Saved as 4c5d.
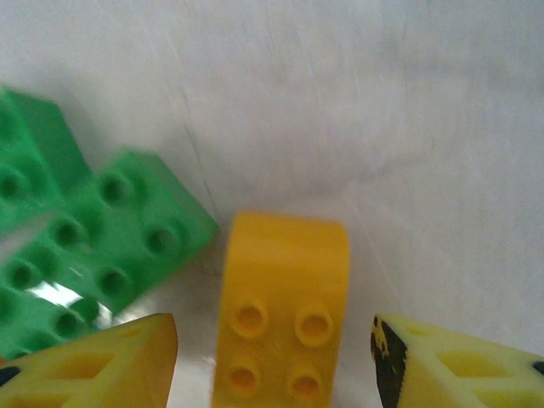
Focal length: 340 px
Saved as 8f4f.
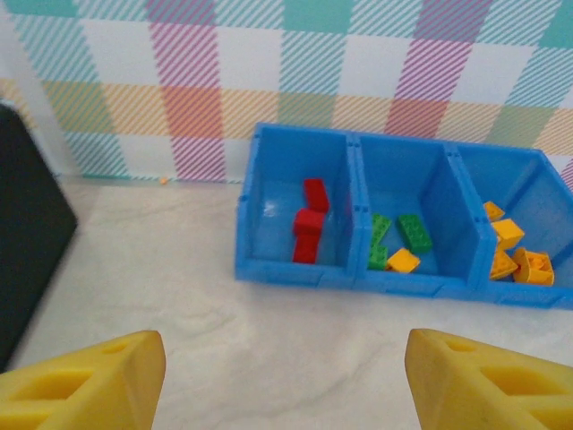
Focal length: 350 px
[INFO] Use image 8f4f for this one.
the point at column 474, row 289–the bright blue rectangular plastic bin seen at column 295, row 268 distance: 22.4 cm
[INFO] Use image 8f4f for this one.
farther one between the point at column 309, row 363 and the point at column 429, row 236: the point at column 429, row 236
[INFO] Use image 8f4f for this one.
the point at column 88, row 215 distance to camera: 55.2 cm
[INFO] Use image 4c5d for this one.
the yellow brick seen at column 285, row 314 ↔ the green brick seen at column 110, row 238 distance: 4.8 cm
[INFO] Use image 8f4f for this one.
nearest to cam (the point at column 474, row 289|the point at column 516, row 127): the point at column 474, row 289
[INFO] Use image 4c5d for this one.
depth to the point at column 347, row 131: 9.9 cm
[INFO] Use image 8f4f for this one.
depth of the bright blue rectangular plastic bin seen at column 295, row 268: 44.4 cm
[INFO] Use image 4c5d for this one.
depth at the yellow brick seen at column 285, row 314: 8.4 cm
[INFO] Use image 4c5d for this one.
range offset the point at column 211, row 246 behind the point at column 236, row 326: 2.1 cm
